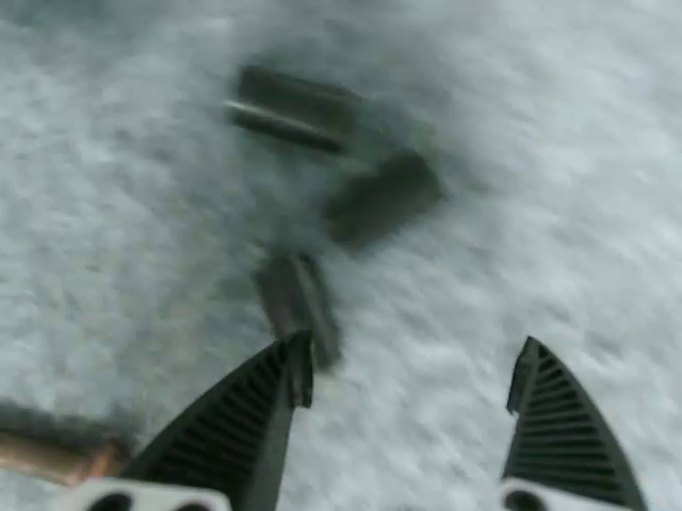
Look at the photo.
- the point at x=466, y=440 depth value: 153 mm.
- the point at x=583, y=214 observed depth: 154 mm.
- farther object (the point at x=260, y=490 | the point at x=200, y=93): The point at x=200, y=93.
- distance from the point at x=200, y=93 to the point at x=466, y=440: 135 mm.
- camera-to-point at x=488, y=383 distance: 153 mm.
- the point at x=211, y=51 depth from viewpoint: 143 mm.
